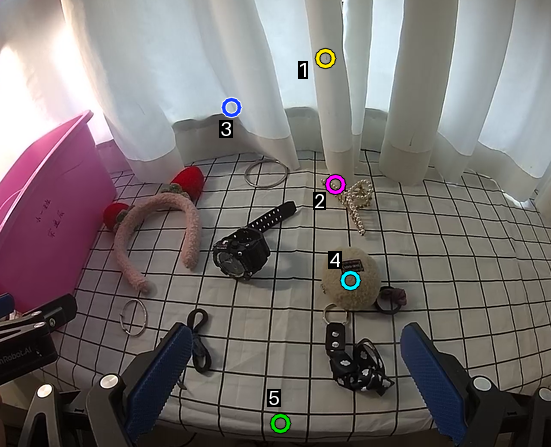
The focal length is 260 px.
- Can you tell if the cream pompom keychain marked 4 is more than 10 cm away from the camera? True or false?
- true
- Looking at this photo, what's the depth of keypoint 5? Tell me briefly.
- I'd estimate 21.1 cm.
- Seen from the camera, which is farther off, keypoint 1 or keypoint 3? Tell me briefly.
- Keypoint 3 is further.
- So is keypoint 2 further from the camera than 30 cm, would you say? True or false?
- true
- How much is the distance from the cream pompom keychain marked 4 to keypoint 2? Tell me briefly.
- 19.3 cm or so.
